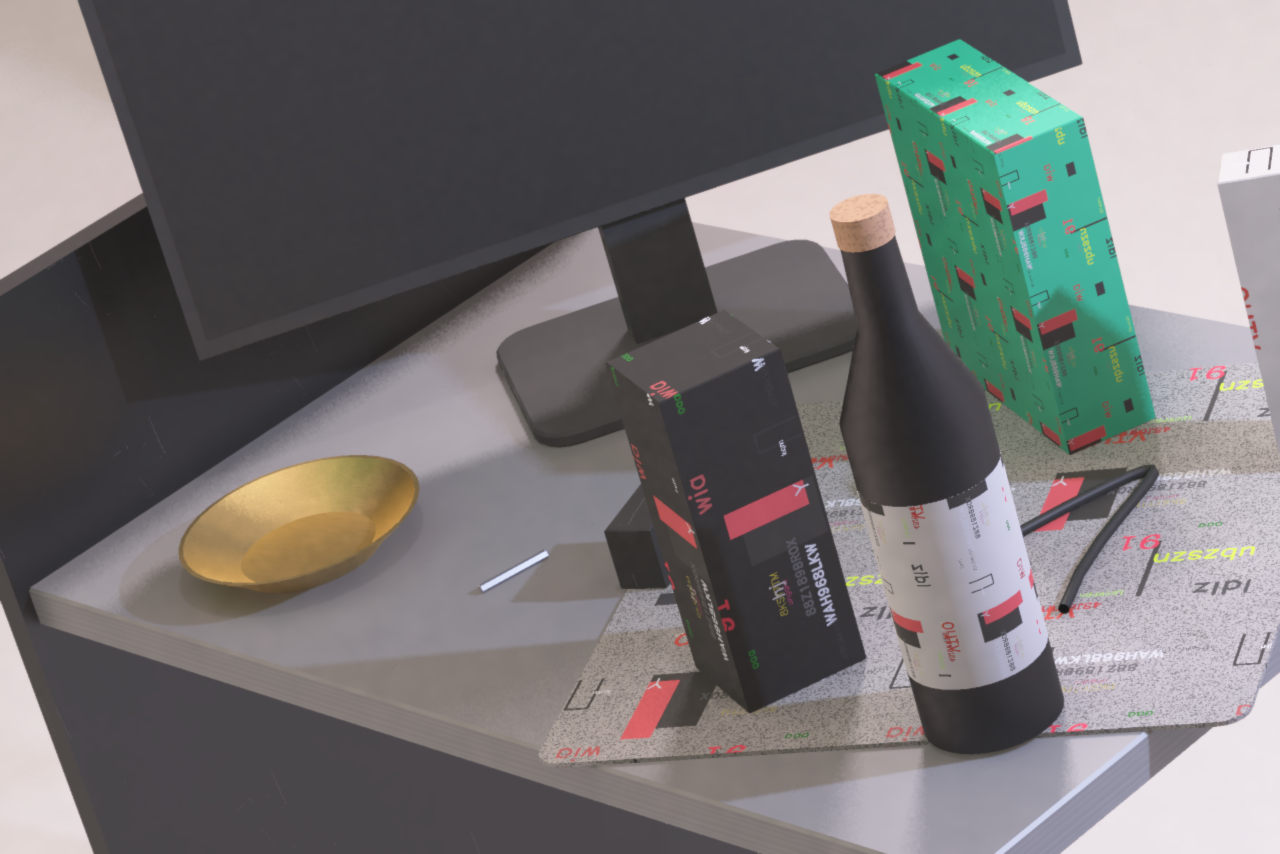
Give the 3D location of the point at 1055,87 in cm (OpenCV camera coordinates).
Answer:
(42.3, -34.6, 494.6)

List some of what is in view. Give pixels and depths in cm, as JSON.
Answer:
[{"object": "plate", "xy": [300, 524], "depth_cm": 295.7}, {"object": "box", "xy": [737, 509], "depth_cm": 257.1}]

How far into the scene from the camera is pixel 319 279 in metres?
2.970

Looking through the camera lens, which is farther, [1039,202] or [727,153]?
[727,153]

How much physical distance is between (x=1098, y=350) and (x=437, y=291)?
57.2cm

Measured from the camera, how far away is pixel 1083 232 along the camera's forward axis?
2.733 m

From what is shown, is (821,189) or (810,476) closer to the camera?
(810,476)

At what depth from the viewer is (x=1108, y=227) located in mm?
2737

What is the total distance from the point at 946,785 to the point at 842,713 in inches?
4.12

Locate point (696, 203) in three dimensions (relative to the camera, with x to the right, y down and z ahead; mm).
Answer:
(57, -227, 4925)

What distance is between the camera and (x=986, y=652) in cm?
249.1

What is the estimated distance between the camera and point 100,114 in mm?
5583

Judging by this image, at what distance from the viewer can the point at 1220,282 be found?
4461 mm

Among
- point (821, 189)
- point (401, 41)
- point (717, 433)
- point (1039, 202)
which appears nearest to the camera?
point (717, 433)

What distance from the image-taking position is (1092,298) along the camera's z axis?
2.749 m

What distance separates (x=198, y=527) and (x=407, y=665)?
0.769 ft

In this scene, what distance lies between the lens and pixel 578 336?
3076 millimetres

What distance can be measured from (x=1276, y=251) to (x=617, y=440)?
1.618ft
